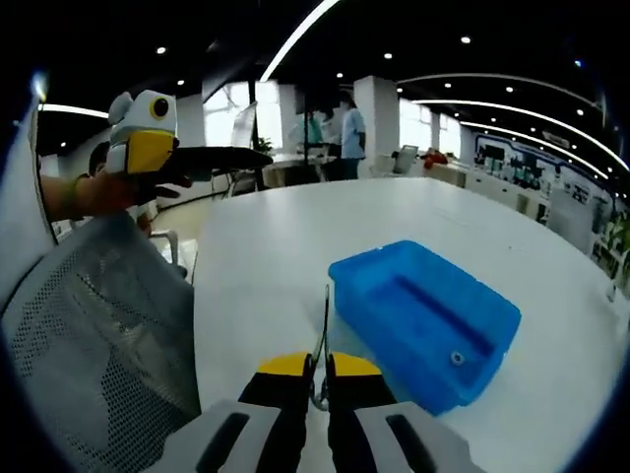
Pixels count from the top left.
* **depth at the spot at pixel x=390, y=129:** 324.5 cm
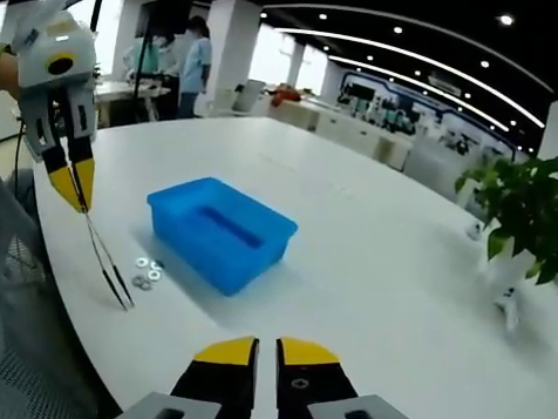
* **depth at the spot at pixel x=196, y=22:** 175.6 cm
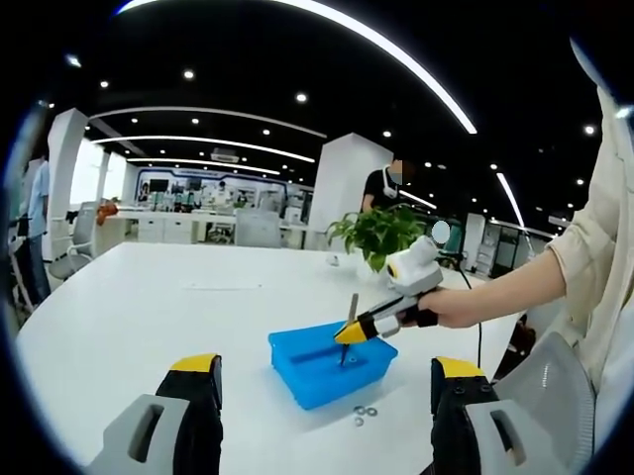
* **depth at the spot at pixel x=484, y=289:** 22.4 cm
